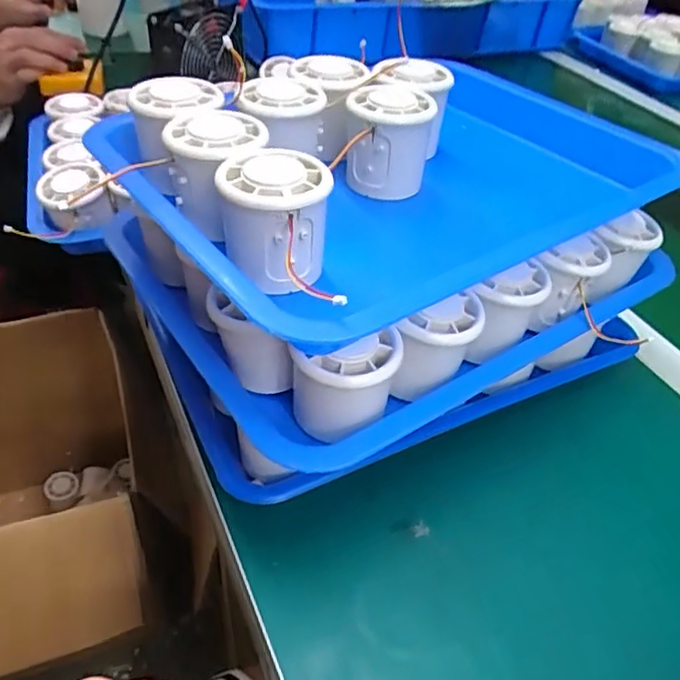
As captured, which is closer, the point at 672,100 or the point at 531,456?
the point at 531,456

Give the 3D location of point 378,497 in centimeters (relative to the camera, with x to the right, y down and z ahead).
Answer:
(2.3, 9.5, 36.2)

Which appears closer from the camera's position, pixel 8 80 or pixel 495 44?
pixel 8 80

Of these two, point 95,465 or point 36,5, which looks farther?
point 95,465

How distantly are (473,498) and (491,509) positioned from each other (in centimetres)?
1.3

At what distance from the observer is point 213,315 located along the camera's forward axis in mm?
319

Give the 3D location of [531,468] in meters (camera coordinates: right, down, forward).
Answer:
(0.126, 0.084, 0.396)

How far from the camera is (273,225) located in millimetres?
288

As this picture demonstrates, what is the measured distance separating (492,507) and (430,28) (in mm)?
883

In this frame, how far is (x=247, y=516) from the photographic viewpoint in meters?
0.339

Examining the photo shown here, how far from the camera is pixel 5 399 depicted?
37.09 inches

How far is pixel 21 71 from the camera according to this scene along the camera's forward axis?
67.7 centimetres

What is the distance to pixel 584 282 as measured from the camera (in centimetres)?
37.6

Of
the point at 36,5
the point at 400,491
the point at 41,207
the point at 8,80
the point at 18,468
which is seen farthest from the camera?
the point at 18,468

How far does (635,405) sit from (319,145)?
299mm

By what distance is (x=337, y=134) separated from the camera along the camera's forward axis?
411 mm

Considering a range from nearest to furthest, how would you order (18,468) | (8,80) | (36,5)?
1. (8,80)
2. (36,5)
3. (18,468)

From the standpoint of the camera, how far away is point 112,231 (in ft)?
1.381

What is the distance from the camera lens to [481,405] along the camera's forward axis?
0.402 meters

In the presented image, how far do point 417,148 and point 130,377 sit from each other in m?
0.751

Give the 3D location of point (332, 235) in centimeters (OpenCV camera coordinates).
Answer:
(-0.6, -8.1, 46.7)

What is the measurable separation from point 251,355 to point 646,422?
305 mm

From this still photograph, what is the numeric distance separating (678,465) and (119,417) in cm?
87.1
